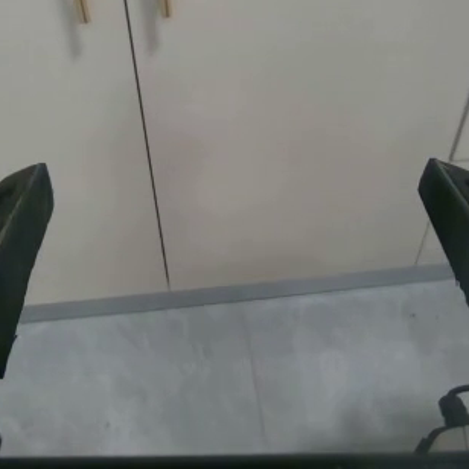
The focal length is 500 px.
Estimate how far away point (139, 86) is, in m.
0.564
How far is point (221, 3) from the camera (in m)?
0.514
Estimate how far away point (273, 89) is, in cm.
58.2
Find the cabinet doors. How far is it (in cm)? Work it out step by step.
Position in the image: (326, 89)
Edges: (143, 105), (463, 105)
Size in pixels = 463 - 143 = 320 px
Real size: about 39.6 cm
Depth = focal length * real size / size in pixels = 500 * 39.6 / 320 = 61.9 cm
